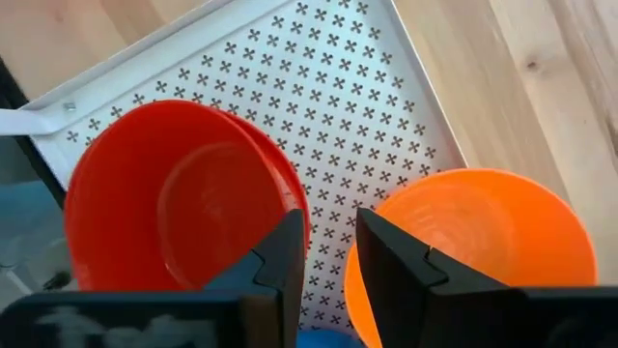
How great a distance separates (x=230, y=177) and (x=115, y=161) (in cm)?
5.7

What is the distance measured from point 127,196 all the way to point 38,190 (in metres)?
0.074

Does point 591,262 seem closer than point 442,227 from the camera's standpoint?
Yes

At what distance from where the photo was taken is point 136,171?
16.7 cm

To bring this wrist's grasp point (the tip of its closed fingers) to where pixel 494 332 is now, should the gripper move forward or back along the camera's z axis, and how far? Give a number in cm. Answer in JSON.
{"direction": "back", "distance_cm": 6.6}

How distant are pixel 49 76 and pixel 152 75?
0.064 meters

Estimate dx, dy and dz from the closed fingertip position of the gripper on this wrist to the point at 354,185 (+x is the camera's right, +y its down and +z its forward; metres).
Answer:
(0.019, -0.010, 0.090)

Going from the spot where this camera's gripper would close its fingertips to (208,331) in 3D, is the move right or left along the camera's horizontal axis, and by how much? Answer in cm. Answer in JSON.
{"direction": "left", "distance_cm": 2.1}

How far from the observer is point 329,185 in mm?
199

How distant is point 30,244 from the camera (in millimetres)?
197

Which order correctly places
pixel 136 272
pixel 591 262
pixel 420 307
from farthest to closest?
pixel 136 272
pixel 591 262
pixel 420 307

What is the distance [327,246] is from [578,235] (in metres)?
0.129

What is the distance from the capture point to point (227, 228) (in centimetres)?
18.6

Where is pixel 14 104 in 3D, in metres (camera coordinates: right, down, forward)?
(-0.179, -0.041, 0.191)

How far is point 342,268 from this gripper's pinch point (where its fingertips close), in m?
0.109

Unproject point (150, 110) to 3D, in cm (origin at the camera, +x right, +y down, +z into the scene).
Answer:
(-7.3, -2.8, 14.4)

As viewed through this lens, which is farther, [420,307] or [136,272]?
[136,272]

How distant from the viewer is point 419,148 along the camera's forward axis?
19.7 centimetres

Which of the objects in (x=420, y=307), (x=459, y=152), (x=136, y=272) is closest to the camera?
(x=420, y=307)

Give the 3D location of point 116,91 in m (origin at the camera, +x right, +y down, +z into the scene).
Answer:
(-0.116, -0.049, 0.188)

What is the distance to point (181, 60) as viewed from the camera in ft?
0.611

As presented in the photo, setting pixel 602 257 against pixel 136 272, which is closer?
pixel 136 272

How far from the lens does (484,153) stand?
20.0 cm

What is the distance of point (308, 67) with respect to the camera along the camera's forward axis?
7.41 inches

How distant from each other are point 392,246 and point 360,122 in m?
0.127

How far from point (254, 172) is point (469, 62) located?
146mm

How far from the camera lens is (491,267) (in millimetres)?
200
